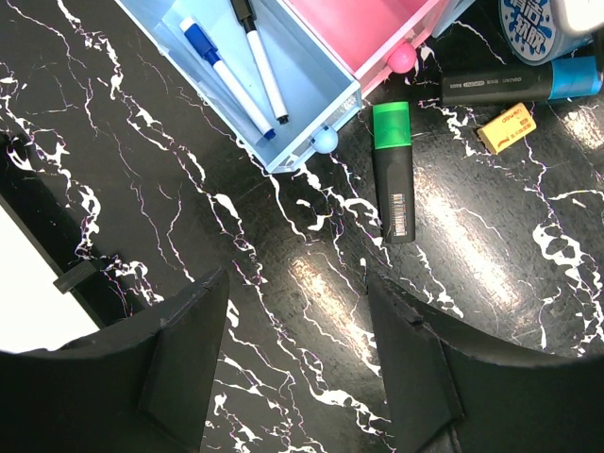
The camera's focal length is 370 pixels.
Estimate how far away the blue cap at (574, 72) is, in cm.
24.7
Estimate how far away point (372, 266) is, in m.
0.300
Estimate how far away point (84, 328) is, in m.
0.299
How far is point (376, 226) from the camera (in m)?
0.296
